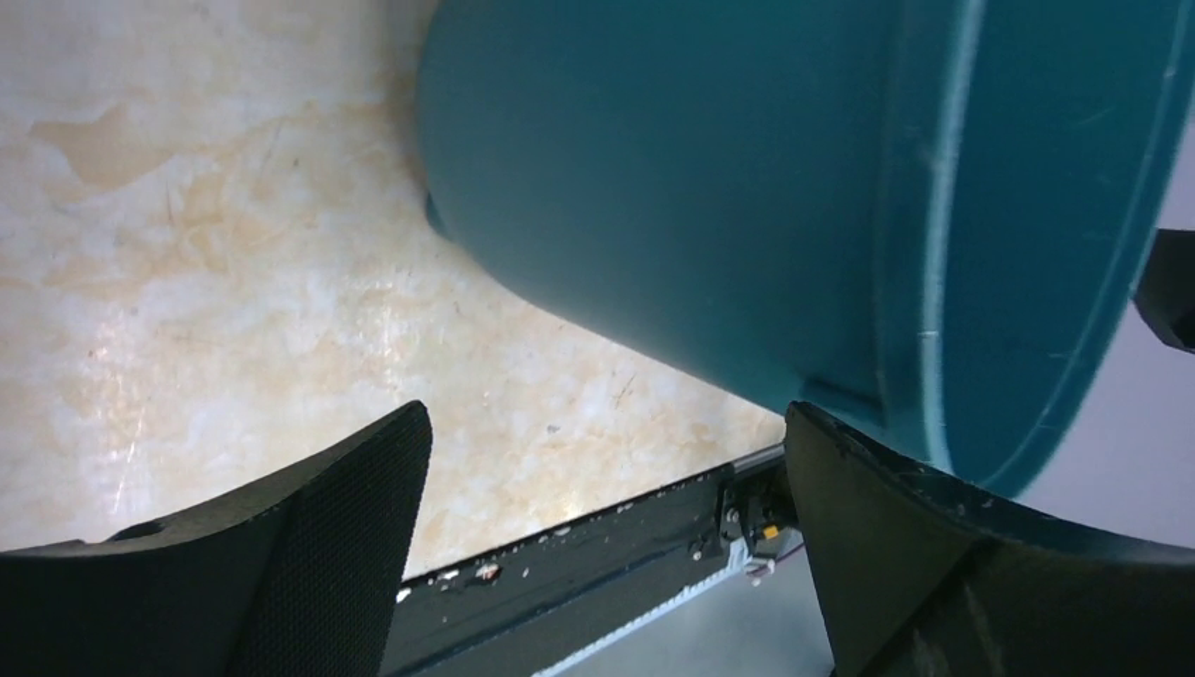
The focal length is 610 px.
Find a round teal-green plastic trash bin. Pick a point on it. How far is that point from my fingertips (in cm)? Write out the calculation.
Where the fingertips would meet: at (607, 418), depth ≈ 14.9 cm
Round teal-green plastic trash bin: at (823, 191), depth ≈ 13.2 cm
Ahead = object depth − fingertip depth = 13.2 − 14.9 = -1.7 cm
Right of the fingertips ≈ 4.7 cm
Down from the fingertips ≈ -5.1 cm
Distance = √(ahead² + right² + down²) = √((-1.7)² + 4.7² + (-5.1)²) = 7.1 cm
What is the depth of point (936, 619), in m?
0.080
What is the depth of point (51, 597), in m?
0.049
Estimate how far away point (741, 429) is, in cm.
59.0
